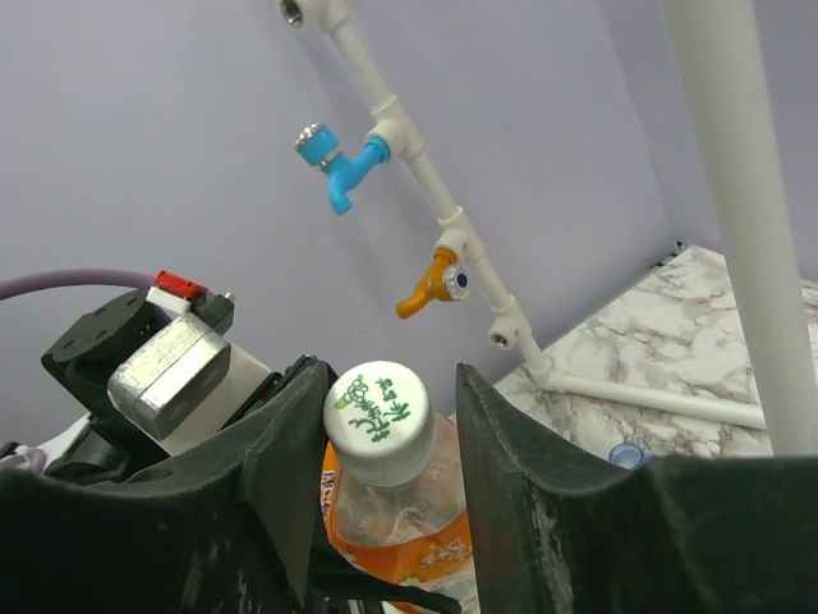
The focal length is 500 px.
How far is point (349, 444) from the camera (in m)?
0.12
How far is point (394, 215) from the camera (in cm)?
70.7
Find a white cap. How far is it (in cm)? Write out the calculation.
Position in the image: (378, 418)
Endpoints: (363, 365), (397, 485)
Size in pixels = sqrt((397 - 363)**2 + (485 - 365)**2) = 125 px
Real size ~ 3.3 cm
Distance from the camera = focal length * real size / size in pixels = 500 * 3.3 / 125 = 13.2 cm
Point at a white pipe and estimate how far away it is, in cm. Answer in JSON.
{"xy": [713, 32], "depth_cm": 15.9}
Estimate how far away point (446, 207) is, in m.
0.60
